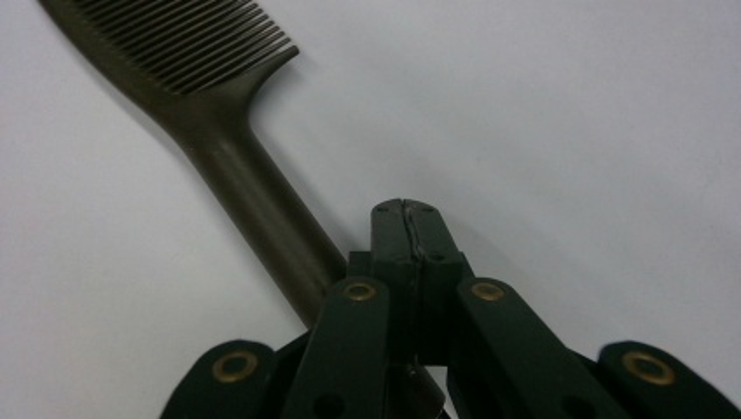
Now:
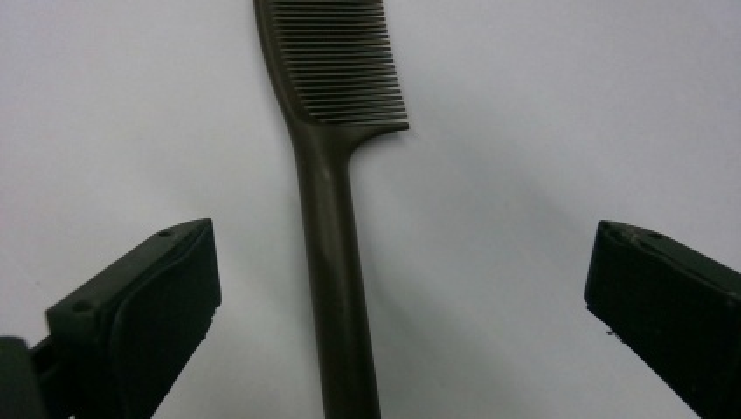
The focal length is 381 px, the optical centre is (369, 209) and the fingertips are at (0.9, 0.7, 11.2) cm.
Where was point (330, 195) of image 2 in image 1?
[243, 168]
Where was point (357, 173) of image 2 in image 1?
[263, 128]
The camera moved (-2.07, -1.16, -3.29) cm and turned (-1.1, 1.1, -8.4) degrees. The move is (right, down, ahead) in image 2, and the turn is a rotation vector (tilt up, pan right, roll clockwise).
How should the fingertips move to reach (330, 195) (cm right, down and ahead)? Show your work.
In image 1: (243, 168)
Lens distortion: small
Without the rotation = (243, 168) rotated by (1.1, -1.1, 8.4) degrees = (242, 142)
Shift in x = 242 - 330 = -88 px
Pixels from centre = 242 - 369 = -127 px
Depth = (focal length × move right - pixels from centre × move ahead) / shift = (381 × (-2.07) - (-127) × (-3.29)) / (-88) = (-788.67 - 417.83) / (-88) = -1206.5 / (-88) = 13.7 cm
Right of the camera = (x - centre x) × depth / focal length = (330 - 369) × 13.7 / 381 = -1.4 cm
Down from the camera = (y - centre y) × depth / focal length = (195 - 209) × 13.7 / 381 = -0.5 cm
From the fingertips = (right, down, depth) - fingertips = (-1.4, -0.5, 13.7) - (0.9, 0.7, 11.2) = (-2.3, -1.2, 2.5) cm
Would the fingertips close on that exact spot? no
